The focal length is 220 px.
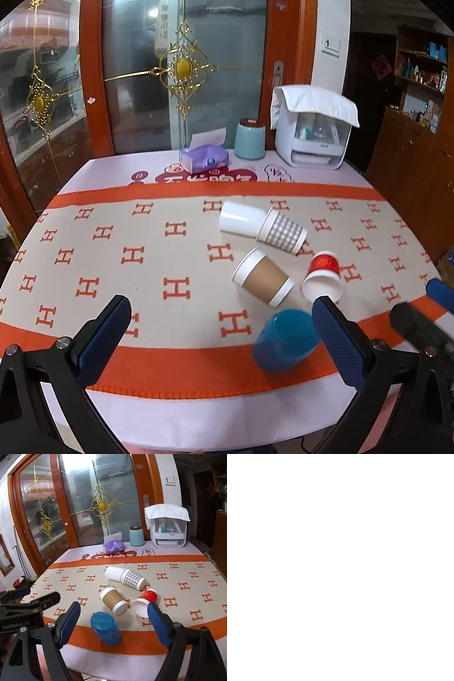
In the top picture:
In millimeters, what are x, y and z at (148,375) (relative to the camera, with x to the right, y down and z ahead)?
(-107, 204, 231)

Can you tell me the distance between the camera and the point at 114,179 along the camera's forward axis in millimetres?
611

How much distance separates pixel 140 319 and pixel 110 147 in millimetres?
734

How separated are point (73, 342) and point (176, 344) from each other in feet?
0.805

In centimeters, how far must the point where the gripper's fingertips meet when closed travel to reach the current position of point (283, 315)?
12.5

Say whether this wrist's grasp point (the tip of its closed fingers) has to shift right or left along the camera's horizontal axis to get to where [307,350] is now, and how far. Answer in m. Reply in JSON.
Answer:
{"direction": "right", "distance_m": 0.095}

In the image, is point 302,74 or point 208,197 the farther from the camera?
point 302,74

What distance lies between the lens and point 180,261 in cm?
39.1

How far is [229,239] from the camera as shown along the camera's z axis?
442mm

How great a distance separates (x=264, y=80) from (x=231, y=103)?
0.524ft

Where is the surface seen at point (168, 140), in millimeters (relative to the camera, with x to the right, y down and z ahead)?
(-230, -354, 798)

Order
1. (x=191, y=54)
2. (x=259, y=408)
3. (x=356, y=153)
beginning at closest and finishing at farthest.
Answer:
(x=259, y=408)
(x=191, y=54)
(x=356, y=153)

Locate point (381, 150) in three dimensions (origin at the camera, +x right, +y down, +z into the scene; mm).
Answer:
(1638, -826, 1744)

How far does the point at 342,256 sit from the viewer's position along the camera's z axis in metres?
0.420

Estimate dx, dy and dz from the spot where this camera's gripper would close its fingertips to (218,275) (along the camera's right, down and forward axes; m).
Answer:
(-0.010, 0.045, 0.244)

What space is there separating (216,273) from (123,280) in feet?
0.555

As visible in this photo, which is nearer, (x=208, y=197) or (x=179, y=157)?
(x=208, y=197)

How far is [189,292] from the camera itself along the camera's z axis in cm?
34.2

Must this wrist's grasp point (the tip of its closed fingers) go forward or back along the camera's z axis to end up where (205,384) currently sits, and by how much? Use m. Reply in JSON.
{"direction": "forward", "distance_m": 0.103}

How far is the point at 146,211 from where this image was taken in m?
0.493

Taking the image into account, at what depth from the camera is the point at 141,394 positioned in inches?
8.13

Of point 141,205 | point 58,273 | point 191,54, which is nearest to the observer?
point 58,273

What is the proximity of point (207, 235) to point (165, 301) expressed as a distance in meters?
0.169

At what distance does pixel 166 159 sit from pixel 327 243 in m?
0.589

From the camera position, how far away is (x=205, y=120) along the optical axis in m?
0.772

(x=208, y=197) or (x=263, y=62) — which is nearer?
(x=208, y=197)

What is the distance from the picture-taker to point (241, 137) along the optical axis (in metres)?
0.696
